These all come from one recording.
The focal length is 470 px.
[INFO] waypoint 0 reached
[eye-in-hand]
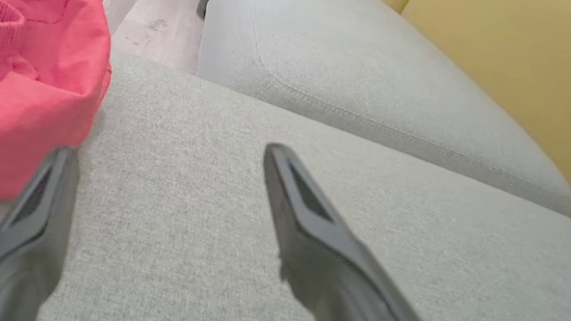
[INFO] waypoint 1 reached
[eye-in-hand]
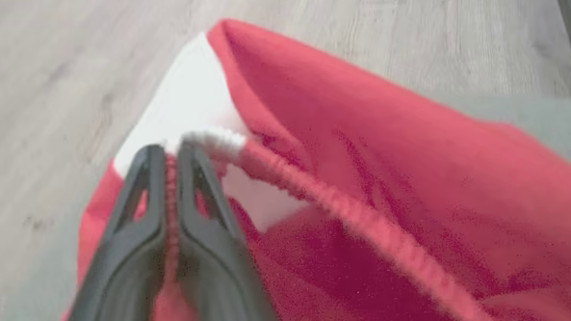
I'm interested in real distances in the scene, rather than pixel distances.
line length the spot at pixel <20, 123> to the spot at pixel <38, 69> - 18.2 cm
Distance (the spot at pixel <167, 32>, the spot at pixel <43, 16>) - 37.9 cm
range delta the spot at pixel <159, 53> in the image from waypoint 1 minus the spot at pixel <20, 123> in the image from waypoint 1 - 14.0 cm
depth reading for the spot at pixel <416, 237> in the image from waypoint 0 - 36.8 cm
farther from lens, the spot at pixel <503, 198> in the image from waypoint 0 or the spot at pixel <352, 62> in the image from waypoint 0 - the spot at pixel <352, 62> in the image from waypoint 0
